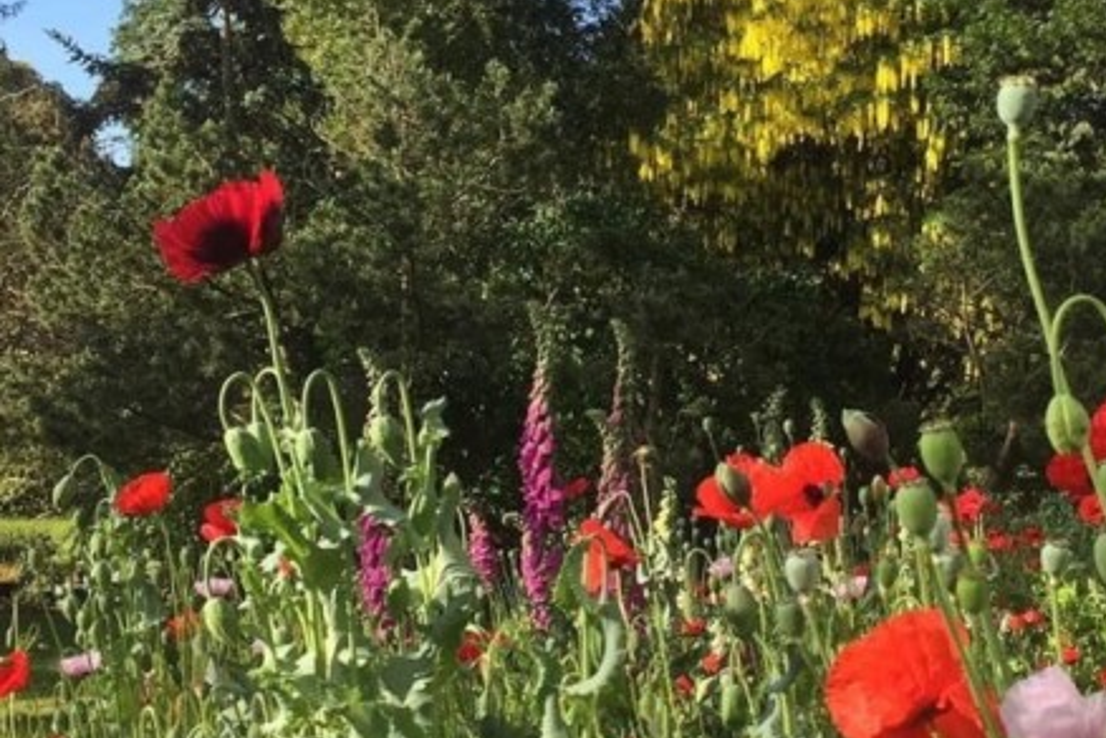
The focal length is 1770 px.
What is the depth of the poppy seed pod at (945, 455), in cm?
105.5
